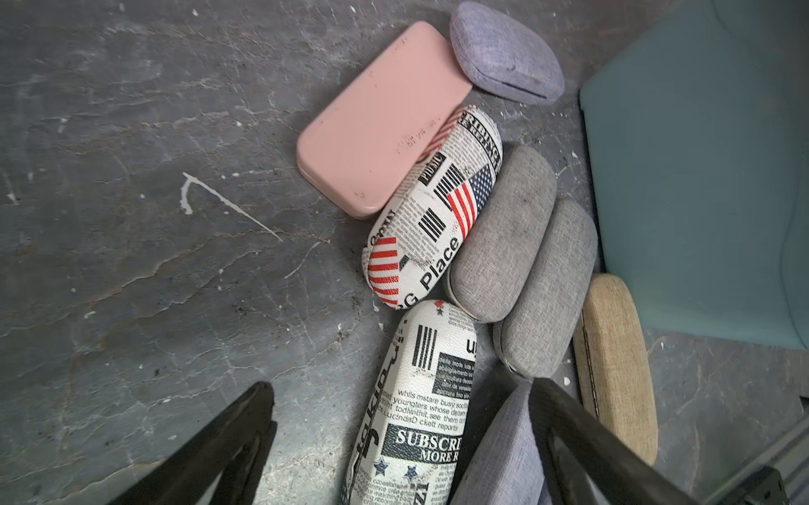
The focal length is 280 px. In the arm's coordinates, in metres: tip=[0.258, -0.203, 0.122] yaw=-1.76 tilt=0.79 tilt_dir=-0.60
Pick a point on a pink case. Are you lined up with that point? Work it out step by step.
Pink case: at (360, 146)
Where the gripper would land, going straight down: (344, 358)
Offset right in the picture ~ -0.001 m
Offset up in the picture ~ 0.133 m
Picture right, in the arm's axes = (cos(yaw), sin(yaw)) = (cos(-1.76), sin(-1.76)) = (-0.188, -0.982)
Picture up, in the arm's axes = (-sin(yaw), cos(yaw)) = (0.982, -0.188)
Move = offset right * picture right + offset up * picture up = -0.001 * (-0.188, -0.982) + 0.133 * (0.982, -0.188) = (0.131, -0.024) m
Goal = tip + move = (0.258, -0.203) + (0.131, -0.024) = (0.389, -0.227) m
Length of the move = sqrt(0.131**2 + (-0.024)**2) = 0.133 m
Lined up (within 0.02 m)? 0.133 >= 0.02, so no
